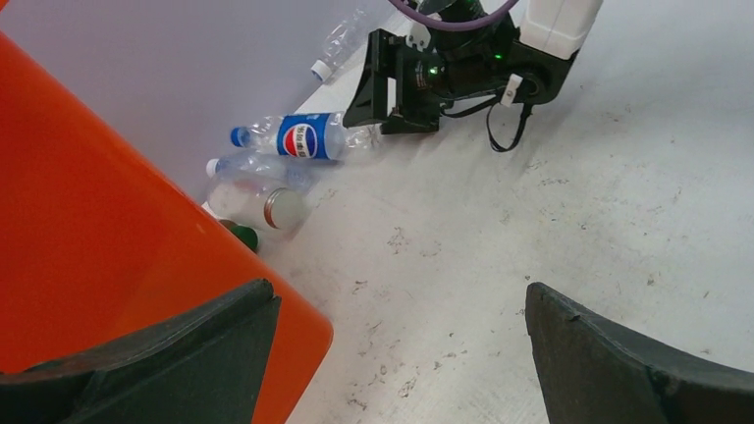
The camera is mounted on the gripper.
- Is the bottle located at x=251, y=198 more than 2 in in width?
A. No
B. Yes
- B
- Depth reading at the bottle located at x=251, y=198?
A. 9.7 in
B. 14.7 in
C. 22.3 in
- C
